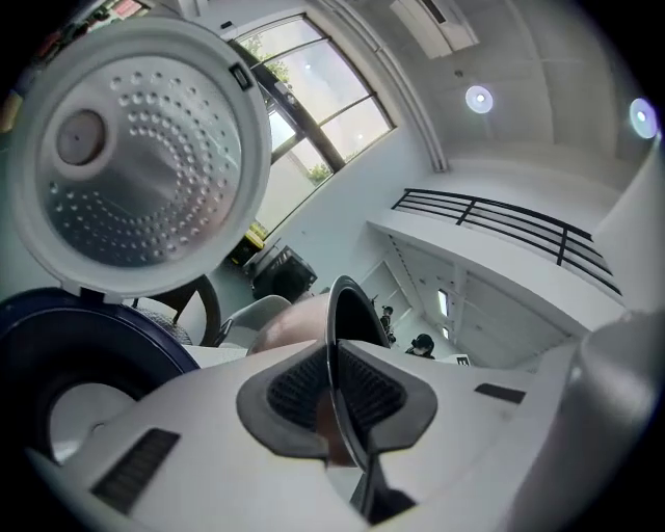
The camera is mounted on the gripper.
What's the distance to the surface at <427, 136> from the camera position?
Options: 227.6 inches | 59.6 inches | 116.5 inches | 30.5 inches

116.5 inches

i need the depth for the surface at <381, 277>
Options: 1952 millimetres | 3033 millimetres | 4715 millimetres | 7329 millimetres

4715 millimetres

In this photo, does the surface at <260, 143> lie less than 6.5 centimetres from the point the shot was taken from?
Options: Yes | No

No

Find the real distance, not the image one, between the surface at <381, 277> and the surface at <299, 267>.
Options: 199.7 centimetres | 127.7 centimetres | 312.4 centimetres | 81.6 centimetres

312.4 centimetres

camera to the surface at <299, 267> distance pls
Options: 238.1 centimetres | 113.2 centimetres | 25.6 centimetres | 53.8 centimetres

238.1 centimetres

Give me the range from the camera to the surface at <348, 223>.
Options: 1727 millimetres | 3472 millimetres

3472 millimetres

